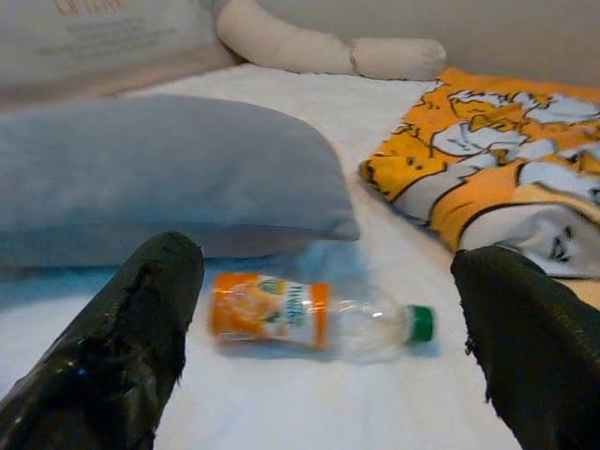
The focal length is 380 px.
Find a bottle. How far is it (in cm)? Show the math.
Pixel: (263, 308)
Endpoints: (212, 303), (432, 335)
Size in pixels = √((432 - 212)² + (335 - 303)²) = 222 px
Actual size ≈ 17.2 cm
Depth = focal length · actual size / size in pixels = 380 · 17.2 / 222 = 29.4 cm
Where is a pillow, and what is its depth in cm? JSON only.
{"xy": [100, 175], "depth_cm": 30.7}
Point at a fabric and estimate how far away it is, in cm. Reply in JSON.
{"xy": [492, 159], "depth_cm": 55.0}
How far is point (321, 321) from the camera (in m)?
0.282
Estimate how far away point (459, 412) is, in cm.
26.2
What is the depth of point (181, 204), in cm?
30.6
